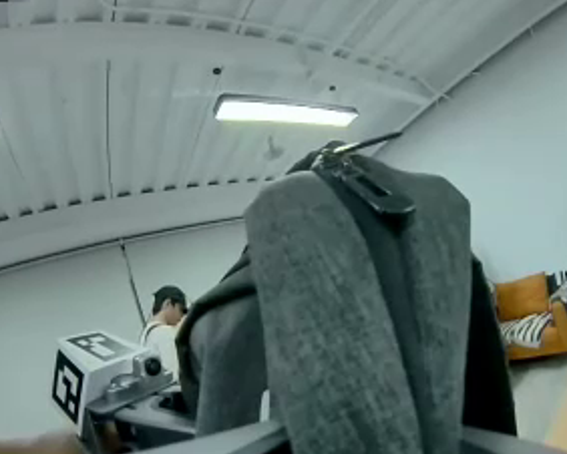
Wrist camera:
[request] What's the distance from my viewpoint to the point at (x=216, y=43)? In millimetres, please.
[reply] 1684
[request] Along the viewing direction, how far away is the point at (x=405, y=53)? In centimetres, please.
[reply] 222.5
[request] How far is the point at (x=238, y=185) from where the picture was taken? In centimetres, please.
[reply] 351.9
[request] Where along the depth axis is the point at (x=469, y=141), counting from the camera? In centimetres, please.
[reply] 245.4
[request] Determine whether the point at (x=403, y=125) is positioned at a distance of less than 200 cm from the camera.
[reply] nope
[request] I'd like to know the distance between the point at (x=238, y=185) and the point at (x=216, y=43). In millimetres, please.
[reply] 1924
